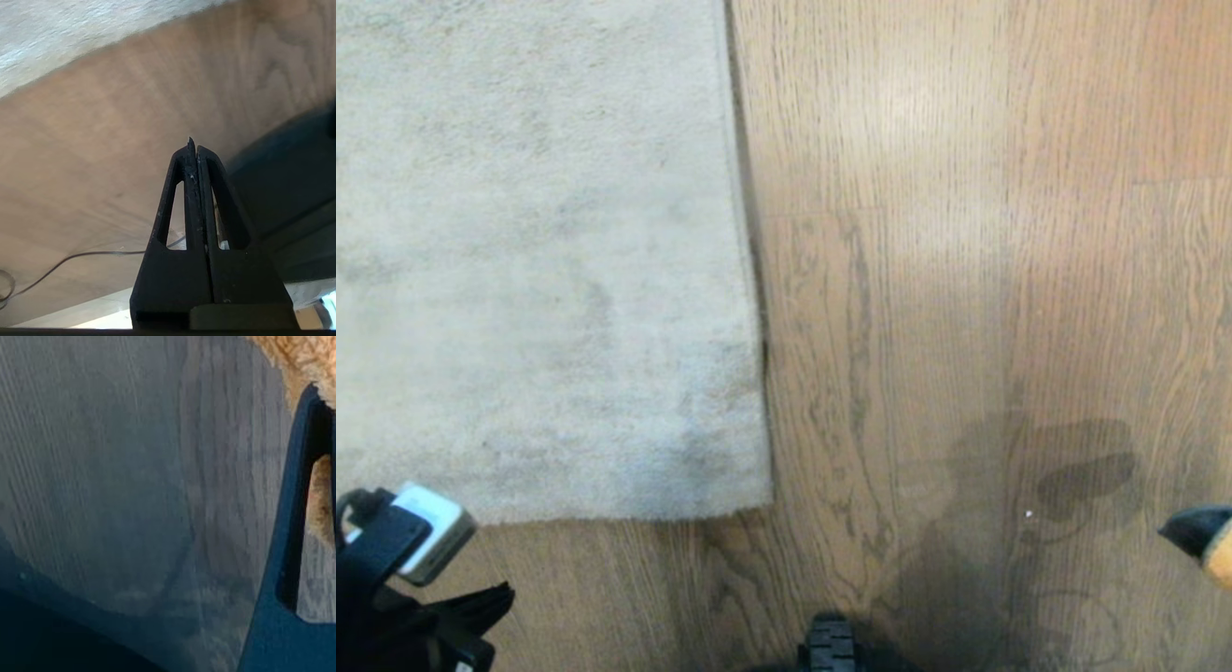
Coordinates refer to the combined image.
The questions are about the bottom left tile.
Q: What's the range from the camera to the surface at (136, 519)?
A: 0.518 m
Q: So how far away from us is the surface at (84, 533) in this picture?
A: 0.535 m
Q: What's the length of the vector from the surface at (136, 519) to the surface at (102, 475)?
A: 0.038 m
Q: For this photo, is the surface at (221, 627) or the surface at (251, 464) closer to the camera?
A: the surface at (251, 464)
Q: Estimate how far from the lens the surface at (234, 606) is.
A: 0.545 m
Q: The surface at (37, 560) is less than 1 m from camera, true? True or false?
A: true
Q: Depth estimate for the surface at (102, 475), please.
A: 0.505 m
